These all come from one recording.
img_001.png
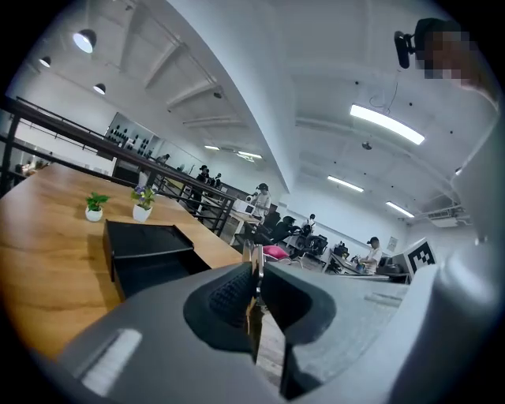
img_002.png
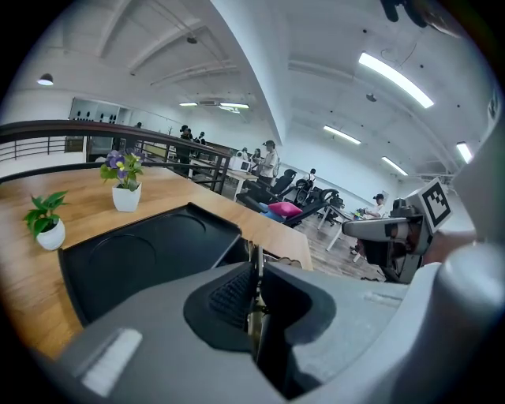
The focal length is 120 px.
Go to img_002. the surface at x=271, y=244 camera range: 0.36 meters
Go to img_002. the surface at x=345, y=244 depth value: 2.60 meters
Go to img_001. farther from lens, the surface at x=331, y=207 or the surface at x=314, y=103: the surface at x=331, y=207
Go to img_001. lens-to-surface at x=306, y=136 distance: 3.02 meters
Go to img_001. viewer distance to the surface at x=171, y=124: 4.42 meters
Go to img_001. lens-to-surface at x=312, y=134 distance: 2.82 meters
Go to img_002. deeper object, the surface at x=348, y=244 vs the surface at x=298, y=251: the surface at x=348, y=244
